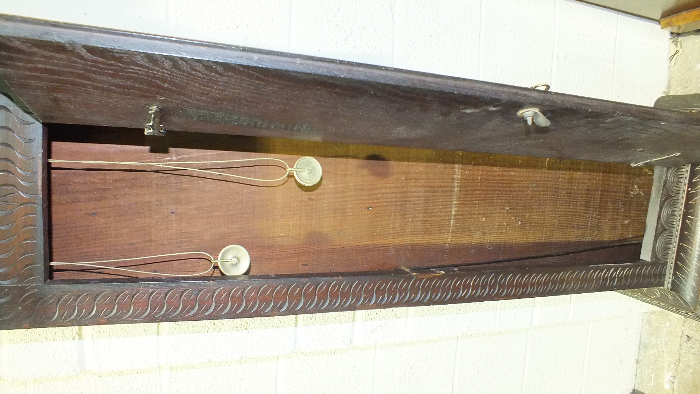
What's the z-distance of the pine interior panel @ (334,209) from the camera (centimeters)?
65.4 cm
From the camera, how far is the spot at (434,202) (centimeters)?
70.2 cm
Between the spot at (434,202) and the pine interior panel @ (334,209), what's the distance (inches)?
6.6 in
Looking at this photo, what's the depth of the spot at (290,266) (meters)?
0.637 m
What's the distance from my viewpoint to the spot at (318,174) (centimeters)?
63.1 cm
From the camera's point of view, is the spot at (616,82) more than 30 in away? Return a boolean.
True
